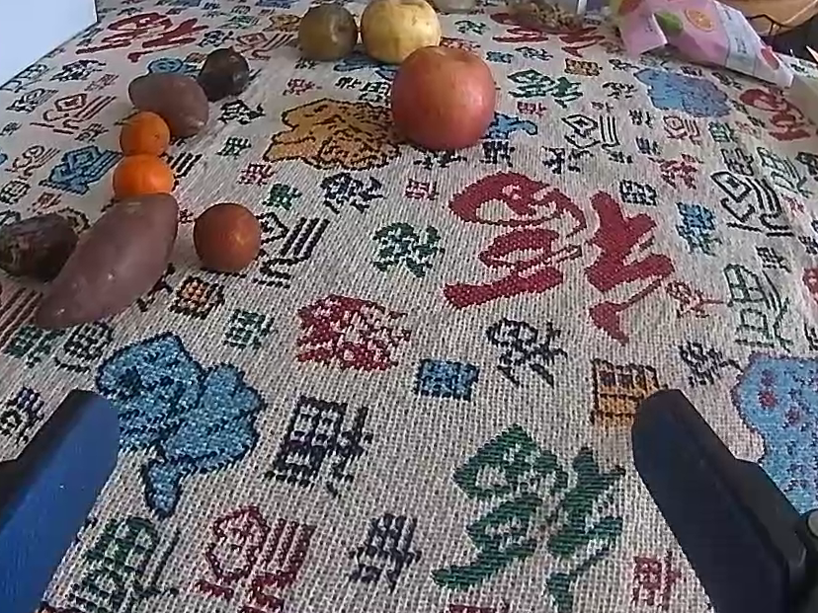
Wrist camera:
width (the red apple at 442,94) (cm): 6.2
